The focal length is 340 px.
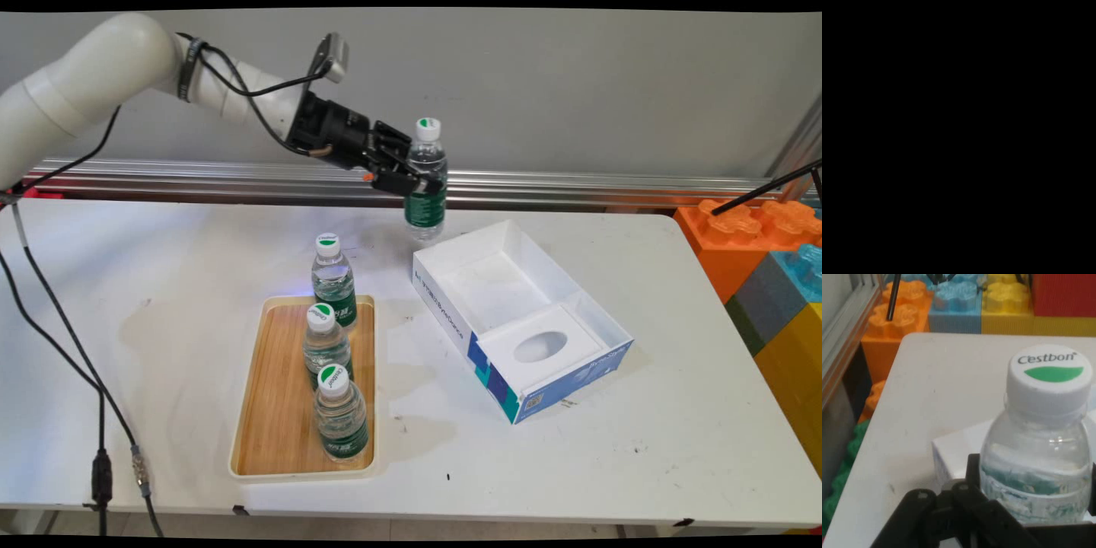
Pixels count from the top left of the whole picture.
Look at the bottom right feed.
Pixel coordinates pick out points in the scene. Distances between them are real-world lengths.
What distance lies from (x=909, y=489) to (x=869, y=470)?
6.7 cm

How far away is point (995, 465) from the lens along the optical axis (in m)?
0.156

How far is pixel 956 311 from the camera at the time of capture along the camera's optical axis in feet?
3.207

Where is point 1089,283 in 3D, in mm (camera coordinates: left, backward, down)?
(-337, -890, -329)

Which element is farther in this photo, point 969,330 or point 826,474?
point 969,330

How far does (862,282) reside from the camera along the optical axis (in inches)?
40.15

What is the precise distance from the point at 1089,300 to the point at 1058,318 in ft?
0.296

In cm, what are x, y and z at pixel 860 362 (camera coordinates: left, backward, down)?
(31.7, -112.2, -15.6)

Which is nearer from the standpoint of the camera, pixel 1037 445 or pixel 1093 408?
pixel 1037 445

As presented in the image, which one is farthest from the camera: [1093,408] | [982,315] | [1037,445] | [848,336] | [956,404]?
[982,315]

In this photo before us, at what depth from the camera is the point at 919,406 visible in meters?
0.568

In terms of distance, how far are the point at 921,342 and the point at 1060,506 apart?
23.45 inches

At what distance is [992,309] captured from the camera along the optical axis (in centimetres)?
97.4

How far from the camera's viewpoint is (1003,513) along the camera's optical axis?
10.8cm

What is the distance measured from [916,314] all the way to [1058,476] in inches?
32.87

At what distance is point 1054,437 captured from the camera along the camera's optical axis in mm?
146

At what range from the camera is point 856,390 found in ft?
3.598
